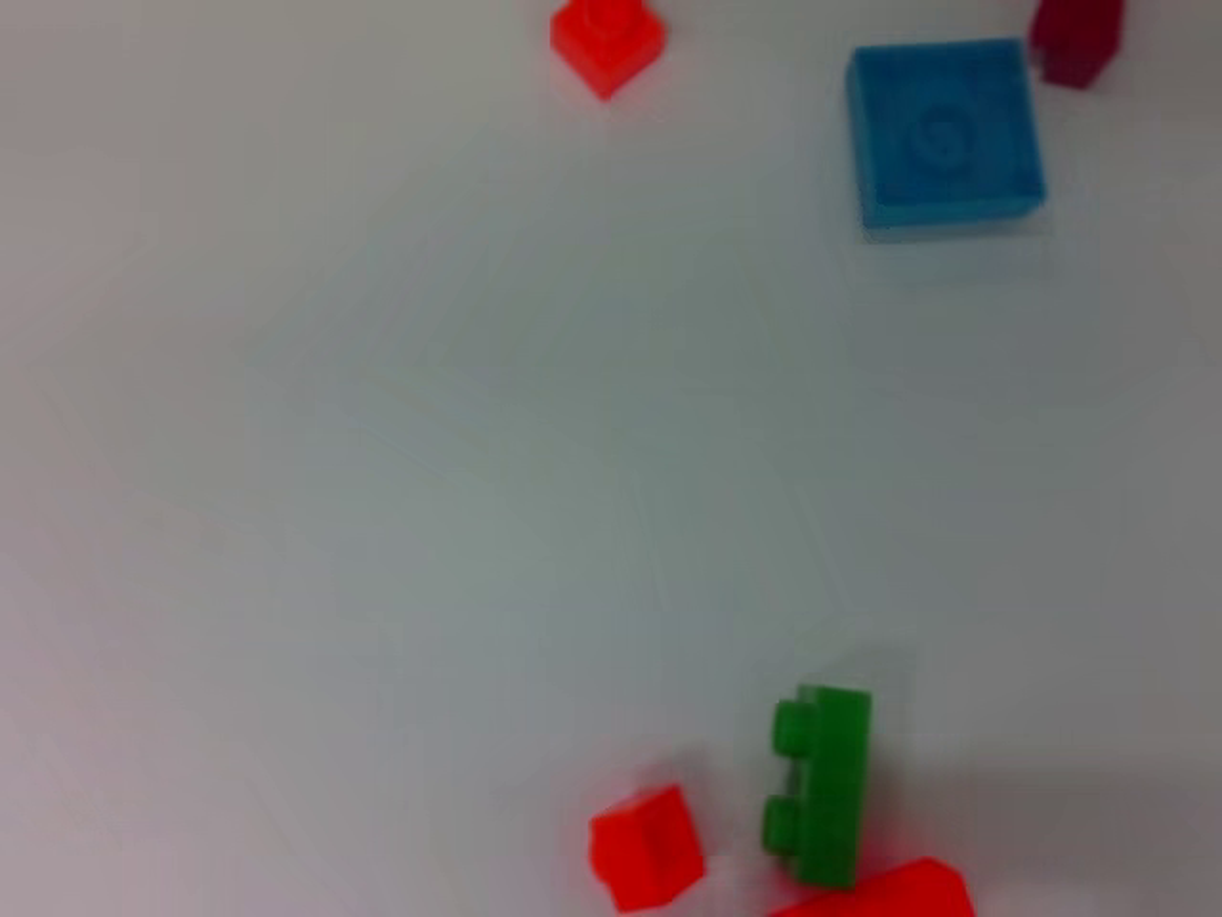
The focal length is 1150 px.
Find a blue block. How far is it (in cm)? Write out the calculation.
Location: (944, 134)
Edges: (852, 142), (1035, 128)
Apparent span = sqrt((1035 - 852)^2 + (142 - 128)^2) = 184 px
Real span: about 3.4 cm
Distance = focal length * real span / apparent span = 1150 * 3.4 / 184 = 21.2 cm
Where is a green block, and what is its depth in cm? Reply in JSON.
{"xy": [820, 782], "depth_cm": 18.9}
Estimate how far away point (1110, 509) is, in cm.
21.5
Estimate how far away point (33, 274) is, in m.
0.215
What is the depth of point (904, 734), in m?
0.205
